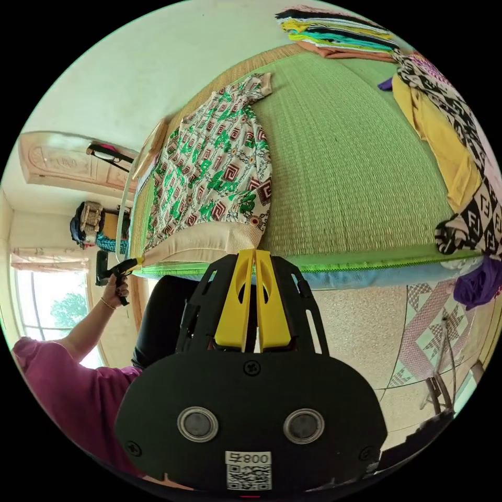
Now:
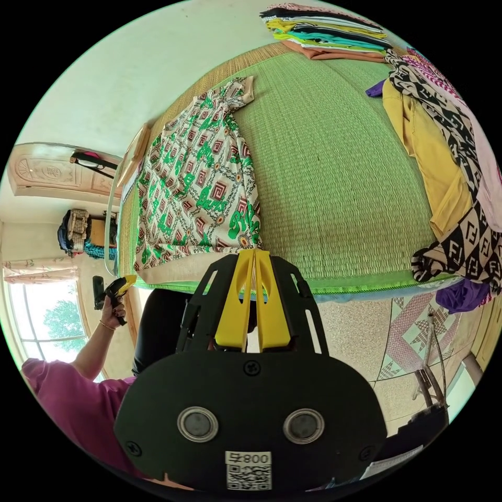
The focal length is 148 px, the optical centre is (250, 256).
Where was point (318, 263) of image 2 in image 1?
[340, 235]
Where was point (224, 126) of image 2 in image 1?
[241, 115]
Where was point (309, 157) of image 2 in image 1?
[327, 139]
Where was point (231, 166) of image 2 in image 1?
[246, 149]
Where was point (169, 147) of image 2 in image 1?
[187, 138]
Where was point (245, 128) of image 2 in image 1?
[263, 116]
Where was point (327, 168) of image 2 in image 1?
[344, 147]
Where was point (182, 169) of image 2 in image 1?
[199, 156]
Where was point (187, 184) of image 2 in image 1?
[203, 170]
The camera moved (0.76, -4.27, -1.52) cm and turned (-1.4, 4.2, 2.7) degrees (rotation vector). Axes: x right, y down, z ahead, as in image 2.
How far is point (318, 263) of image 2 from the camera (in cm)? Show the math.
Match in image 1: (340, 235)
Lens distortion: too large to triangulate
Estimated depth ≈ 18.4 cm
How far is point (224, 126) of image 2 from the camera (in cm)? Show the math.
Match in image 1: (241, 115)
Lens distortion: too large to triangulate
Estimated depth ≈ 28.6 cm
